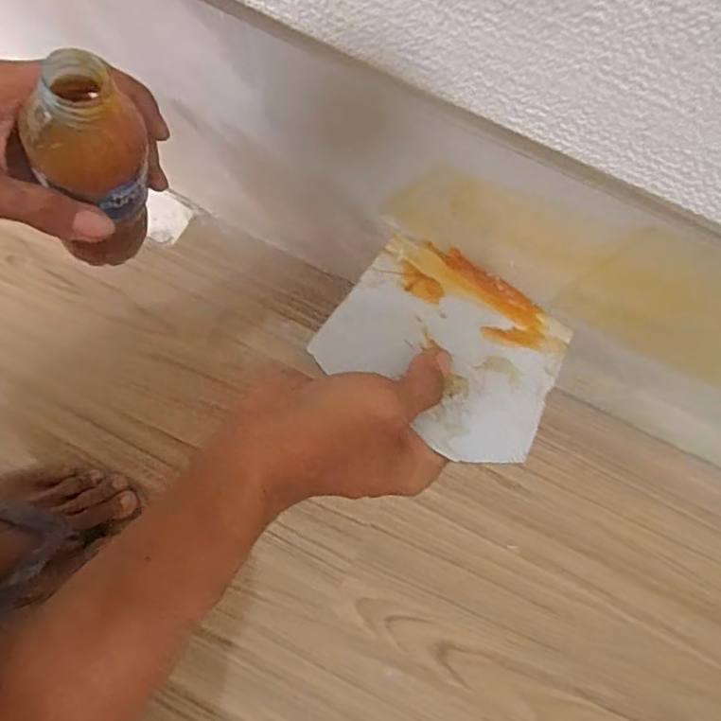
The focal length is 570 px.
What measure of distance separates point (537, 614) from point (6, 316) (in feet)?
1.70

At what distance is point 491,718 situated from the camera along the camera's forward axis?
44.2 centimetres

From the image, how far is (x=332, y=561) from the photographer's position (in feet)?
1.52

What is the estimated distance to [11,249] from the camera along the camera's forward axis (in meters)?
0.51

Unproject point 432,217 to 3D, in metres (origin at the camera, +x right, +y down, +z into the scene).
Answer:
(0.042, -0.082, 0.329)

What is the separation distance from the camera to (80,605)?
0.25 m

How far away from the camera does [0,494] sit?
43.4cm

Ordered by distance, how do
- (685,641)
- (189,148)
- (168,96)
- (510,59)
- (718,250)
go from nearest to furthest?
(510,59) → (718,250) → (168,96) → (189,148) → (685,641)

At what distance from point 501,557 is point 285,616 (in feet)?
0.59

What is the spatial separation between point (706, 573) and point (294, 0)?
0.50 metres

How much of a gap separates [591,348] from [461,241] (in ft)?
0.41

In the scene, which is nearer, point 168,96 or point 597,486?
point 168,96

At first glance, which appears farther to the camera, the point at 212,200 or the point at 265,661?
the point at 212,200

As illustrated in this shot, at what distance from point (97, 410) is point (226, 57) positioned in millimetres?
317

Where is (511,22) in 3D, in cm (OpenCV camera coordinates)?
(4.6, -10.2, 17.3)

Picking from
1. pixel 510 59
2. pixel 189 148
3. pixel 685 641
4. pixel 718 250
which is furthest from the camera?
pixel 685 641

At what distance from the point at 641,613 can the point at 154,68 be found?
0.53 meters

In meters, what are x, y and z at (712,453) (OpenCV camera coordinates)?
(0.281, 0.074, 0.458)

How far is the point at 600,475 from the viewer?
1.568 feet

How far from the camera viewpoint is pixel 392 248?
35.9cm

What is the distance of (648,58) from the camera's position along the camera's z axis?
0.16 m

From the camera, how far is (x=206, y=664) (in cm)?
44.7
